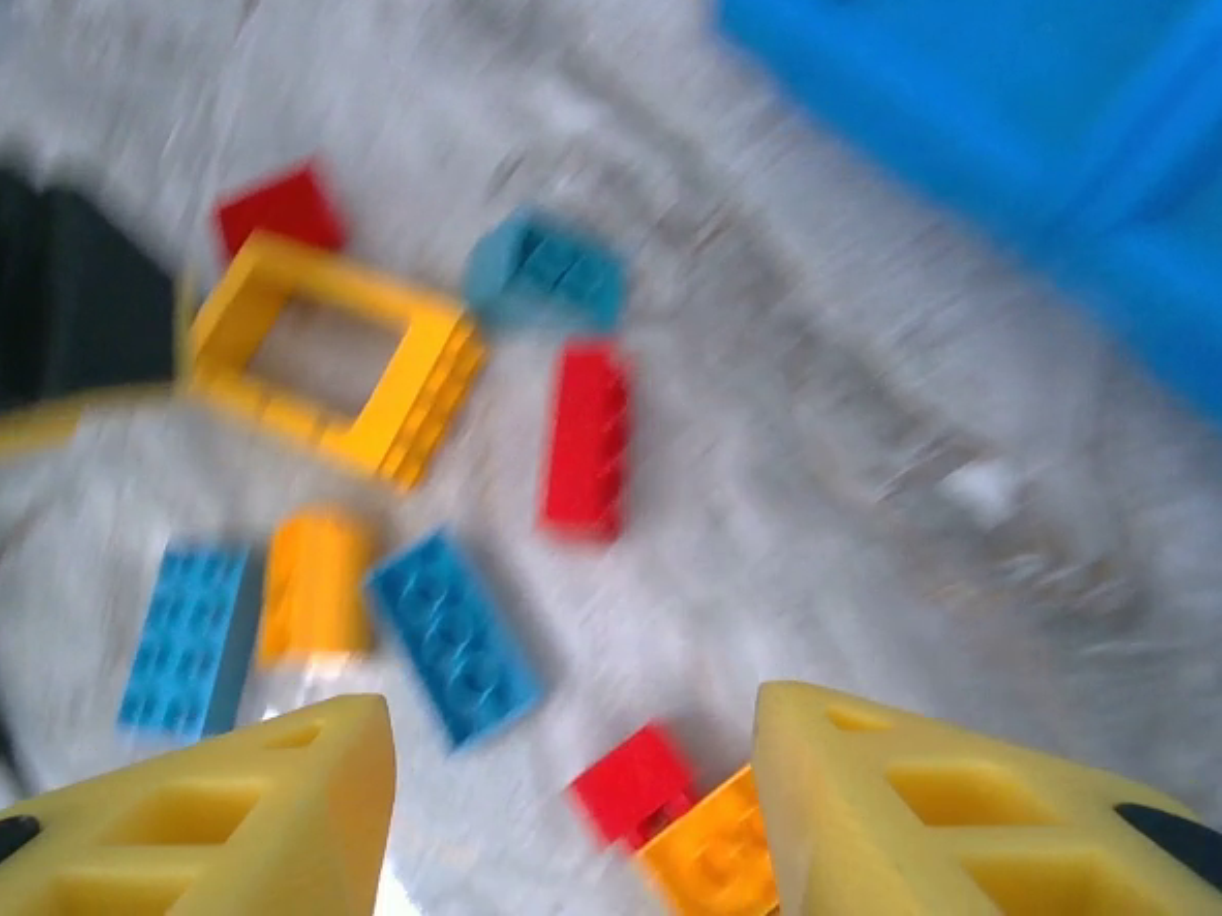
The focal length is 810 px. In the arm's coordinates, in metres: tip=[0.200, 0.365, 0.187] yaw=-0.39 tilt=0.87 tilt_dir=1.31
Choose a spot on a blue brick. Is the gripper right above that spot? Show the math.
Blue brick: at (480, 679)
Going straight down, the gripper lands at: (652, 757)
Gap right in the picture ~ -0.052 m
Gap up in the picture ~ 0.024 m
Picture right, in the arm's axes = (cos(yaw), sin(yaw)) = (cos(-0.39), sin(-0.39)) = (0.925, -0.380)
Picture up, in the arm's axes = (-sin(yaw), cos(yaw)) = (0.380, 0.925)
Move = gap right * picture right + gap up * picture up = -0.052 * (0.925, -0.380) + 0.024 * (0.380, 0.925) = (-0.039, 0.042) m
Target = tip + move = (0.200, 0.365) + (-0.039, 0.042) = (0.161, 0.407) m
Distance to move = sqrt((-0.039)**2 + 0.042**2) = 0.057 m
Lined up (within 0.02 m)? 0.057 >= 0.02, so no
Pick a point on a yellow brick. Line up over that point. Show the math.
Yellow brick: at (323, 553)
Going straight down, the gripper lands at: (652, 757)
Gap right in the picture ~ -0.101 m
Gap up in the picture ~ 0.062 m
Picture right, in the arm's axes = (cos(yaw), sin(yaw)) = (cos(-0.39), sin(-0.39)) = (0.925, -0.380)
Picture up, in the arm's axes = (-sin(yaw), cos(yaw)) = (0.380, 0.925)
Move = gap right * picture right + gap up * picture up = -0.101 * (0.925, -0.380) + 0.062 * (0.380, 0.925) = (-0.070, 0.096) m
Target = tip + move = (0.200, 0.365) + (-0.070, 0.096) = (0.130, 0.461) m
Distance to move = sqrt((-0.070)**2 + 0.096**2) = 0.119 m
Lined up before moving (within 0.02 m)? 0.119 >= 0.02, so no
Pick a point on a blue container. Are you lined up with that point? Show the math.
Blue container: at (1026, 67)
Going straight down, the gripper lands at: (652, 757)
Gap right in the picture ~ 0.161 m
Gap up in the picture ~ 0.249 m
Picture right, in the arm's axes = (cos(yaw), sin(yaw)) = (cos(-0.39), sin(-0.39)) = (0.925, -0.380)
Picture up, in the arm's axes = (-sin(yaw), cos(yaw)) = (0.380, 0.925)
Move = gap right * picture right + gap up * picture up = 0.161 * (0.925, -0.380) + 0.249 * (0.380, 0.925) = (0.244, 0.169) m
Target = tip + move = (0.200, 0.365) + (0.244, 0.169) = (0.444, 0.534) m
Distance to move = sqrt(0.244**2 + 0.169**2) = 0.297 m
Lined up (within 0.02 m)? 0.297 >= 0.02, so no
